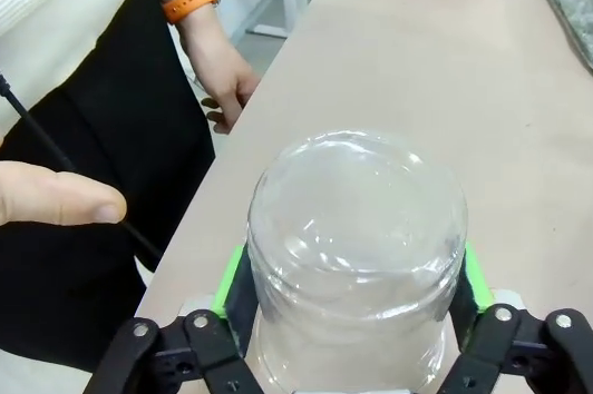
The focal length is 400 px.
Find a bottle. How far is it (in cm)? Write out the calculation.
Position in the image: (358, 223)
Endpoints: (252, 263), (462, 260)
Span in pixels = √((462 - 252)² + (263 - 260)²) = 210 px
Physical span ≈ 5.7 cm
Distance from the camera = focal length · physical span / span in pixels = 400 · 5.7 / 210 = 10.9 cm
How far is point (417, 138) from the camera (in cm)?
26.3
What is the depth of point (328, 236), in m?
0.104
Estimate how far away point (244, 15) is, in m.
2.114
